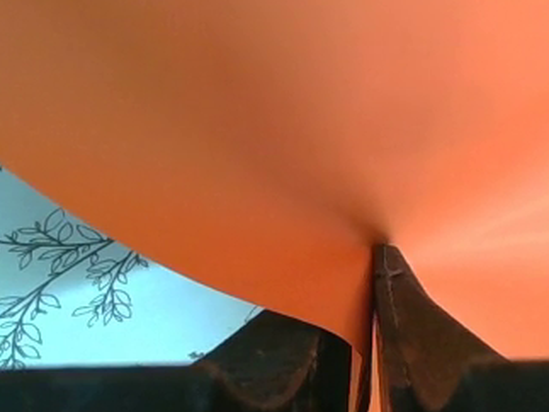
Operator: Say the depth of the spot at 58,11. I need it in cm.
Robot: about 10.2 centimeters
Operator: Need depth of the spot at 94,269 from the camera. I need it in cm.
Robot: about 13.6 centimeters
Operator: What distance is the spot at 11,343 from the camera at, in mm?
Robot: about 137 millimeters
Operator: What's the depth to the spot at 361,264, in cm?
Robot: about 14.6 centimeters
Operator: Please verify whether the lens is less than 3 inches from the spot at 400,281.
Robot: nope
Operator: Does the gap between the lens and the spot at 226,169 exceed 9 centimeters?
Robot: yep
